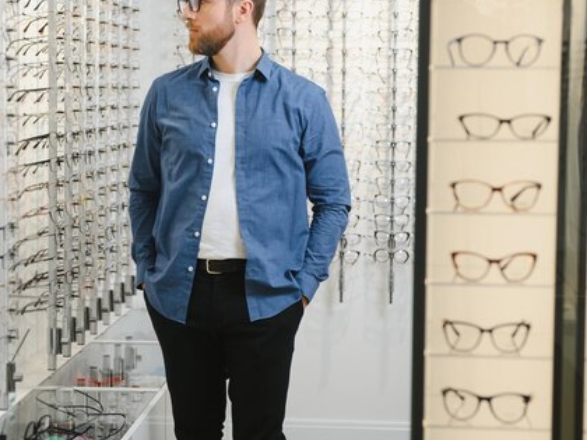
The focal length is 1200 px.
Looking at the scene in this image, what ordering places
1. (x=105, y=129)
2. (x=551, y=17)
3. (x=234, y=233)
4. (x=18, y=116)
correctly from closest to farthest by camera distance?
(x=551, y=17) < (x=234, y=233) < (x=18, y=116) < (x=105, y=129)

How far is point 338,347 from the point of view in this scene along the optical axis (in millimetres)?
5711

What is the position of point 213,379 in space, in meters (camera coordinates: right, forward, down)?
(-0.22, 3.31, 0.44)

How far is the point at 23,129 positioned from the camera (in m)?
3.90

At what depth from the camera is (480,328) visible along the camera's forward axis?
9.01 feet

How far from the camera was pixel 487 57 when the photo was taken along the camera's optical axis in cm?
262

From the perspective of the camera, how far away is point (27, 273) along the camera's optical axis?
3.98 meters

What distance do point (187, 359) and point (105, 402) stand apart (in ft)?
3.74

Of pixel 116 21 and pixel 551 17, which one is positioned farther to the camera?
pixel 116 21

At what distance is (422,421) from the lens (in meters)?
2.74

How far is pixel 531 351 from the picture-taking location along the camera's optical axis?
108 inches

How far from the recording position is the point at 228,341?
10.6 ft

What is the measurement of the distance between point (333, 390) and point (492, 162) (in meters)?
3.21

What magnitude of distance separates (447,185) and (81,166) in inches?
83.0

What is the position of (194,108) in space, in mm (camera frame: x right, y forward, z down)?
(-264, 3219, -300)

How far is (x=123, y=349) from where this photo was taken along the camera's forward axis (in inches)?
188

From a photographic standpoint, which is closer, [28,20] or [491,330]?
[491,330]

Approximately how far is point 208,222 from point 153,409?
4.64ft

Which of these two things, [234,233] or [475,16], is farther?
[234,233]

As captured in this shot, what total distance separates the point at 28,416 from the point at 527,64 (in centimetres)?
215

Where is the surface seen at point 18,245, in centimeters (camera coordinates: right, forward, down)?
(-87, 383, 8)

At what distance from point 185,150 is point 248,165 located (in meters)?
0.17

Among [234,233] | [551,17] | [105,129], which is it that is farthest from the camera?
[105,129]
